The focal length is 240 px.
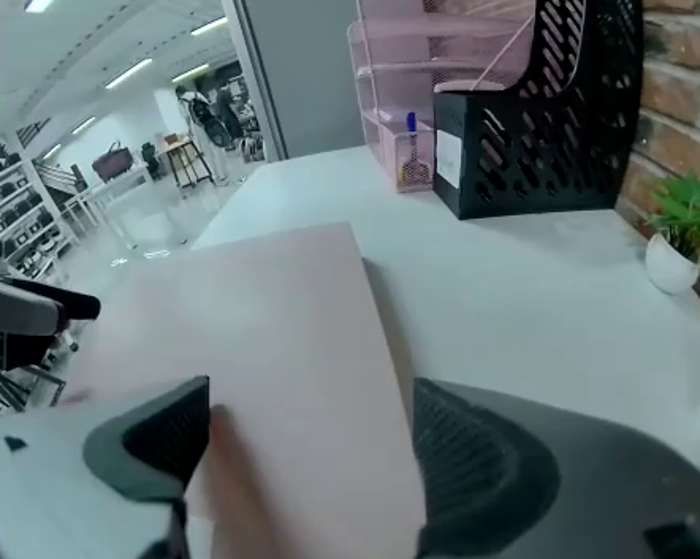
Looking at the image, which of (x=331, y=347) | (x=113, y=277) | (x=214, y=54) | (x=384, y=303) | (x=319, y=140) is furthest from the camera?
(x=214, y=54)

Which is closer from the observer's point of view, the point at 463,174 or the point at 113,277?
the point at 463,174

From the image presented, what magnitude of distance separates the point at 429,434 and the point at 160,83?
18.640ft

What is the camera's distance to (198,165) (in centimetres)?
338.4

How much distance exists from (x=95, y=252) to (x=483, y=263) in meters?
4.179

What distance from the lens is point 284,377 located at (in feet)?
0.331

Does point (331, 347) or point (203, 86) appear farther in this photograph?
point (203, 86)

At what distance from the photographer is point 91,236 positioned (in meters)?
2.738

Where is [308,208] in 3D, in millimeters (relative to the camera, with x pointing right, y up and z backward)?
(-59, 103, -329)

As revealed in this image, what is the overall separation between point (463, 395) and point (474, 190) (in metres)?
0.227

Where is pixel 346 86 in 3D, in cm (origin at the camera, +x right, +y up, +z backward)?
(0.7, 55.2, -57.0)

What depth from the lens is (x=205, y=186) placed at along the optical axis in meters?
3.124

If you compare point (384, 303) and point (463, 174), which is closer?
point (384, 303)

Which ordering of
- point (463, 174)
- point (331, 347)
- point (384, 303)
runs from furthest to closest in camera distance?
1. point (463, 174)
2. point (384, 303)
3. point (331, 347)

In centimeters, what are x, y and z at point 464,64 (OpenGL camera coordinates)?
(18.3, 30.9, -26.7)

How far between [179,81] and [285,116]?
486.9 centimetres

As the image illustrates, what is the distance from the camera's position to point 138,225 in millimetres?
2473

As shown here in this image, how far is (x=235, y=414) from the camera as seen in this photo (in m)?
0.089

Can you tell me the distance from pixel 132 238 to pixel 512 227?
3.369m

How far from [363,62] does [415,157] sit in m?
0.329

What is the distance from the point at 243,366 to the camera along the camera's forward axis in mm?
104

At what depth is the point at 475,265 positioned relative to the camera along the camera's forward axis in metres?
0.207

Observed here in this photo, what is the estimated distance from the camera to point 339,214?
0.986ft
